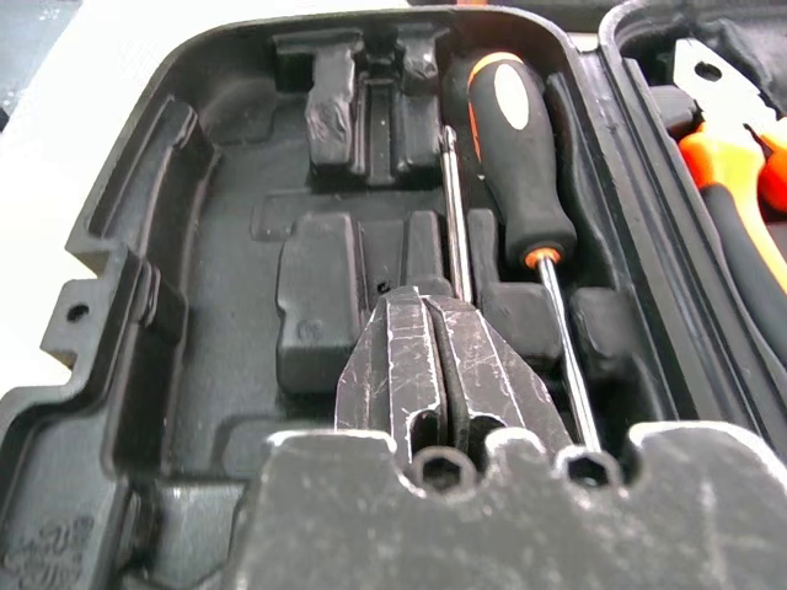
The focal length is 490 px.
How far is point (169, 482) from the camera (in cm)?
11.2
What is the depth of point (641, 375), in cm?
10.8
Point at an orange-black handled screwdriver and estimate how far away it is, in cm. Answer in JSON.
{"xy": [523, 161], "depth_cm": 14.3}
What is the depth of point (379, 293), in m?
0.131
